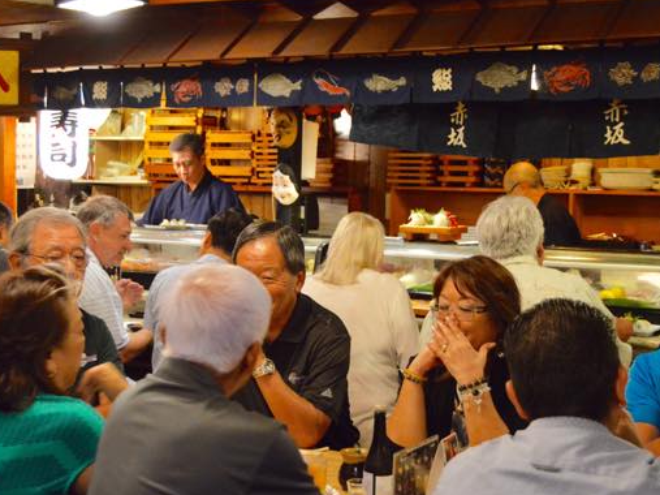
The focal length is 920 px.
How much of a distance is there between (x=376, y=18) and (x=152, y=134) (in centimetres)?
451

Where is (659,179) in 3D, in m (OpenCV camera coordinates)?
(3.05, -0.63, 8.55)

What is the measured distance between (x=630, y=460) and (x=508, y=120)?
535 centimetres

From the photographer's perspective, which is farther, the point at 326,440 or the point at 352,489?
the point at 326,440

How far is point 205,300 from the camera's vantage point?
6.50 feet

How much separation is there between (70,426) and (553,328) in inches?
46.1

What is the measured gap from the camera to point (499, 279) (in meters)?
3.23

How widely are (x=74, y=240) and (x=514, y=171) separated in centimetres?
487

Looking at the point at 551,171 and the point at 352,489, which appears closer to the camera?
the point at 352,489

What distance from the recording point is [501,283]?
3230 mm

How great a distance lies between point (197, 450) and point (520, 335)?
28.5 inches

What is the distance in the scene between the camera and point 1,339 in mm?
2243

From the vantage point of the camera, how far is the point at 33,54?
345 inches

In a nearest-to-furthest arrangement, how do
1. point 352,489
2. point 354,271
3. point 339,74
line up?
1. point 352,489
2. point 354,271
3. point 339,74

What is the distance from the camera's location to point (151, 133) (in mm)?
10931

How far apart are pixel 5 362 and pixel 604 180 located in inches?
293

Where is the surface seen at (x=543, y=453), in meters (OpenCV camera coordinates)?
(0.42, 0.41, 1.82)

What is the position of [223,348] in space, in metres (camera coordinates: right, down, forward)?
(-0.23, 0.22, 1.99)

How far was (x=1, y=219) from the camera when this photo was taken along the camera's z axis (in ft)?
19.9

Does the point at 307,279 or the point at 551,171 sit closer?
the point at 307,279

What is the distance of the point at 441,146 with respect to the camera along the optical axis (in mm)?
7152

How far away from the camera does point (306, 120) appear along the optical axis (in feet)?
28.9

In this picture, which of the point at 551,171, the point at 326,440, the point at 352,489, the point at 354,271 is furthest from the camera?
the point at 551,171
